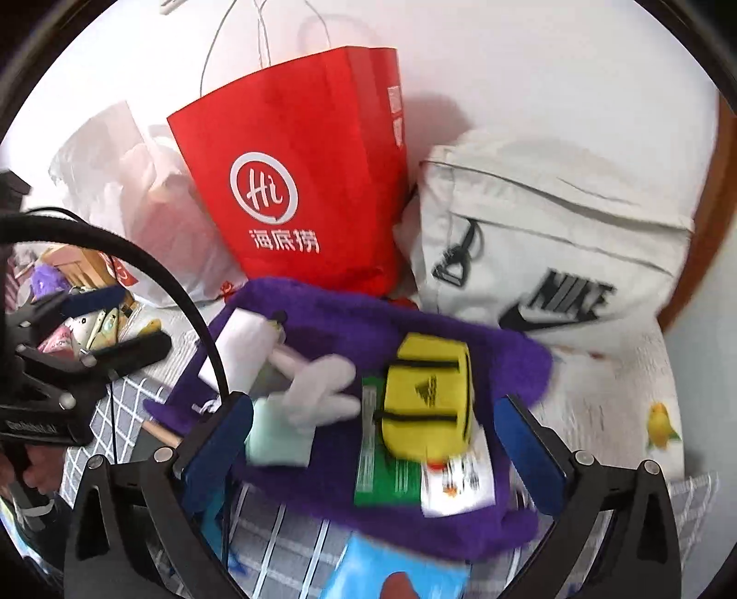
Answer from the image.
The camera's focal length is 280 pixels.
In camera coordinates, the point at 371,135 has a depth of 20 cm.
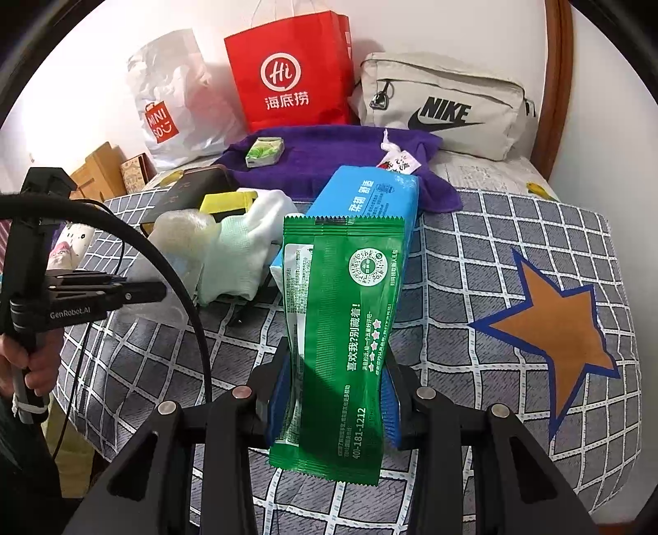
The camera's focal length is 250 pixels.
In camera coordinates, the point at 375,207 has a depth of 20 cm.
